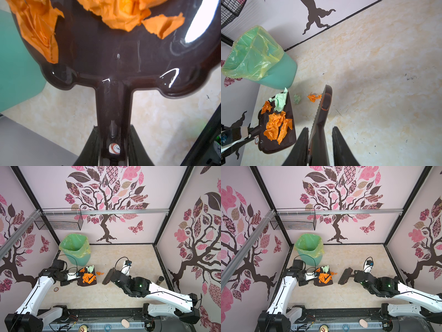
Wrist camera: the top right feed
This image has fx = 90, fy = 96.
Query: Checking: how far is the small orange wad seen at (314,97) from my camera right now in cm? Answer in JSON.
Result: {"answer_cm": 43.3}
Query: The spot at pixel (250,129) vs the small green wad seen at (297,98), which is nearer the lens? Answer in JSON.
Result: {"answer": "spot at pixel (250,129)"}
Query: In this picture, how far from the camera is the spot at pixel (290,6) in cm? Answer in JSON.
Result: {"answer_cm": 48.7}
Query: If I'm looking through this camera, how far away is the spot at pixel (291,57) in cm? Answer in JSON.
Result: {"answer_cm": 62.2}
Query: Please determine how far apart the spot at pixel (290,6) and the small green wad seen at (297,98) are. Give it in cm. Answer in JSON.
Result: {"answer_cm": 48.7}
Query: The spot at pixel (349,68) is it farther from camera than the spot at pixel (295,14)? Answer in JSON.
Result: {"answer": false}
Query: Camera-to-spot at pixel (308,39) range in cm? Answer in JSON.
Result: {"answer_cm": 62.0}
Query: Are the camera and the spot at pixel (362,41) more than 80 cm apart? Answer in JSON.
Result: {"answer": false}
